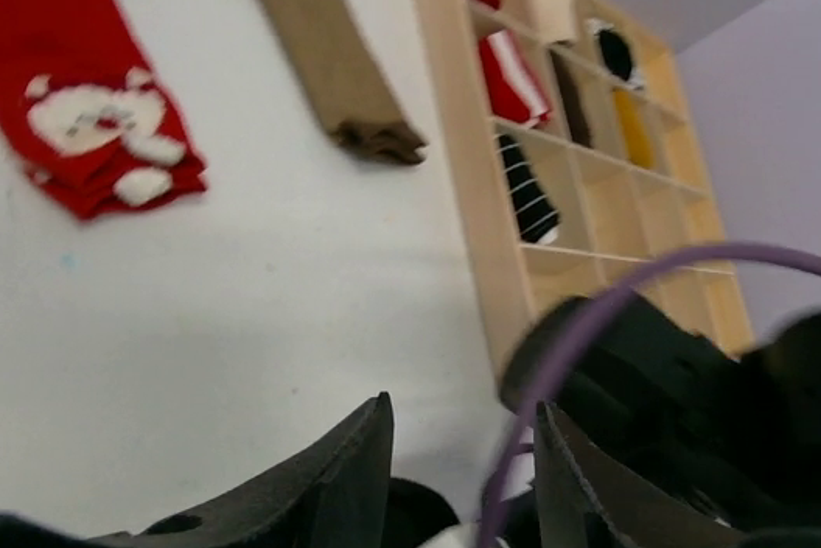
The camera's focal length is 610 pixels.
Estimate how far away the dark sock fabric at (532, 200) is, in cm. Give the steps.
Actual size ≈ 8.0 cm
Endpoints: (518, 143), (542, 235)
Apparent size = √((542 - 518)² + (235 - 143)²) = 95 px
Depth = focal length × actual size / apparent size = 610 × 8.0 / 95 = 51.4 cm
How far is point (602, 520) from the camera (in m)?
0.077
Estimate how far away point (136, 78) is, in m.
0.317
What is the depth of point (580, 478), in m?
0.094
